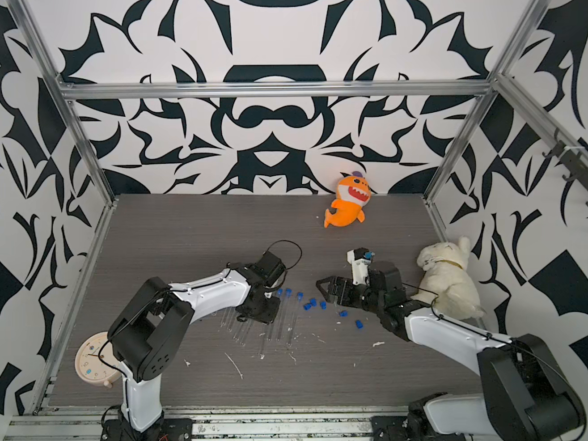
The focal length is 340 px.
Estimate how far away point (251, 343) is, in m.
0.884
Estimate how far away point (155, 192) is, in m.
1.275
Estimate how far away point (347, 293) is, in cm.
81.0
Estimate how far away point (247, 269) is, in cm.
71.3
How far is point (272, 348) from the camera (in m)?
0.883
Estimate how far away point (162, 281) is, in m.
0.536
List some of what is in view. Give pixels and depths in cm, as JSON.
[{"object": "orange shark plush toy", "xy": [353, 192], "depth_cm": 114.2}]
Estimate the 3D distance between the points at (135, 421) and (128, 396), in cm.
7.4
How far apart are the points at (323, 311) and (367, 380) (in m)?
0.205
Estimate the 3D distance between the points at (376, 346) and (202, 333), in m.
0.462
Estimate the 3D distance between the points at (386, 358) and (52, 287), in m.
0.922
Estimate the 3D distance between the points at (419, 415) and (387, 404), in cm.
13.9
